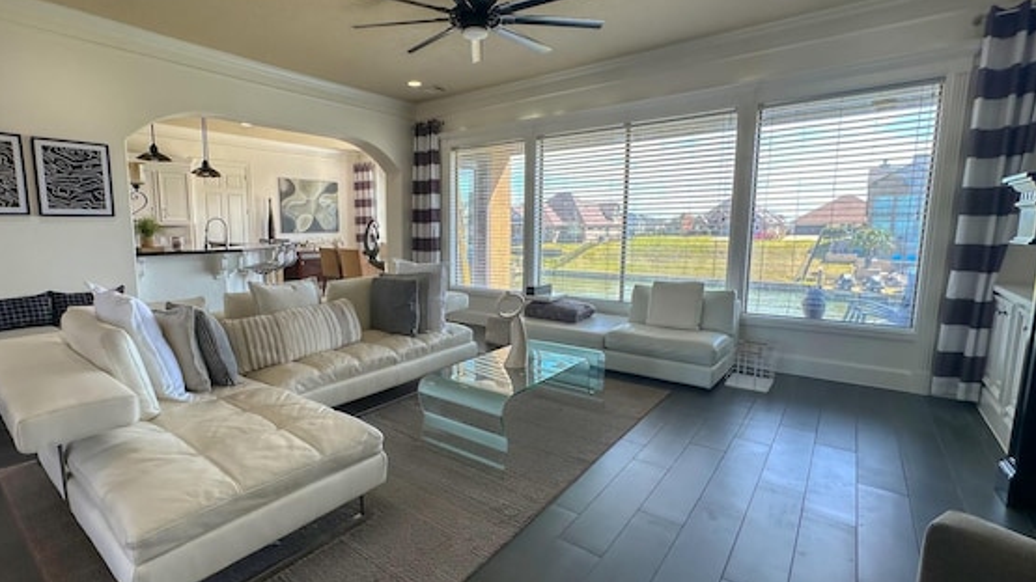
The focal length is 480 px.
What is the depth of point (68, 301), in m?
3.68
